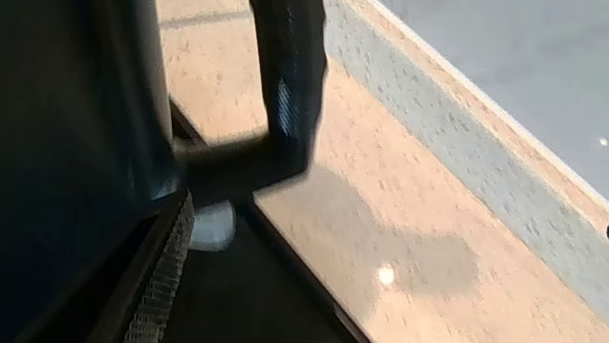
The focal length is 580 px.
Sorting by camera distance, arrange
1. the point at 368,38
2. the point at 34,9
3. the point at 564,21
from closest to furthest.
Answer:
1. the point at 34,9
2. the point at 564,21
3. the point at 368,38

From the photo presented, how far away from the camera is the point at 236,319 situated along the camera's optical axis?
0.820ft

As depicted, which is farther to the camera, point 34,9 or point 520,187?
point 520,187

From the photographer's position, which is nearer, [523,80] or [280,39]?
[280,39]

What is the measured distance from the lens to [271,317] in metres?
0.254

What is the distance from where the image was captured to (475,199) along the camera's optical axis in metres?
0.313

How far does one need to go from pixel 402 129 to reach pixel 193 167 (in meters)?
0.150

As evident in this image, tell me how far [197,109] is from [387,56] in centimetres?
11.6

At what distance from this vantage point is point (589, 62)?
26.1 centimetres

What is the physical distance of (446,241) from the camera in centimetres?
29.4

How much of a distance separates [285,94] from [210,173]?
46mm

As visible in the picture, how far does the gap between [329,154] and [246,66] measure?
0.265ft

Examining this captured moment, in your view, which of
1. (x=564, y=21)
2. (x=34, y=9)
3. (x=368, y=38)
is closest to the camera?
(x=34, y=9)

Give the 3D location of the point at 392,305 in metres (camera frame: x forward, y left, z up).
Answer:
(0.268, -0.041, -0.064)

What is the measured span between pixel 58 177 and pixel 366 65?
215 millimetres

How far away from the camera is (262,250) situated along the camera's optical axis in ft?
0.902

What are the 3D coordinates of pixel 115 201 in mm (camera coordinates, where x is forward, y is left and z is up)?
(211, 67, -11)

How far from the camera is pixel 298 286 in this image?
0.266m

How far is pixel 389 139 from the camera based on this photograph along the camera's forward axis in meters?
0.334

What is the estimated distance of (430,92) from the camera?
13.08 inches

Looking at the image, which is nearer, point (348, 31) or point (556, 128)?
point (556, 128)

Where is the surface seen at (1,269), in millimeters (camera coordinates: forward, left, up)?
(200, 102, -33)
